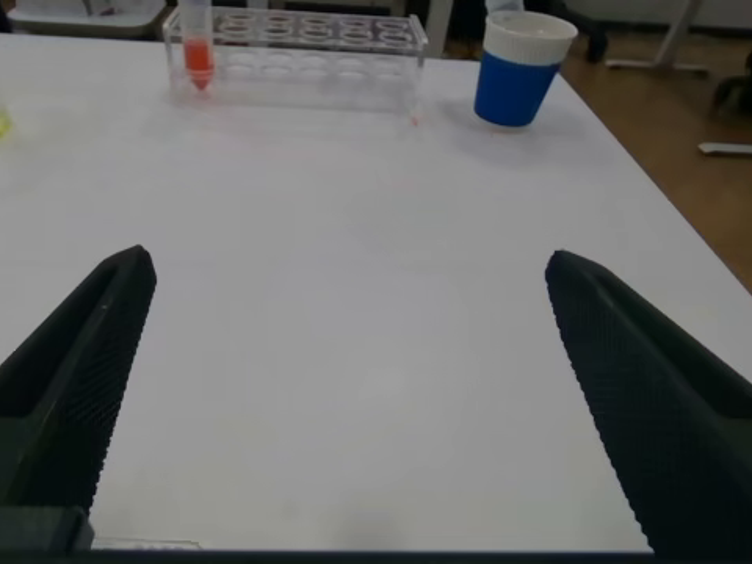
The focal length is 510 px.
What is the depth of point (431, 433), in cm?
25.4
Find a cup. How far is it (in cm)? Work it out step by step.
Position in the image: (527, 36)
Edge pixels: (482, 64), (554, 74)
Apparent size = sqrt((554 - 482)**2 + (74 - 64)**2) = 73 px
Physical size ~ 6.4 cm
Depth = focal length * physical size / apparent size = 510 * 6.4 / 73 = 44.7 cm
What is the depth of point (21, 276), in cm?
31.9
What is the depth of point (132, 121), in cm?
47.2
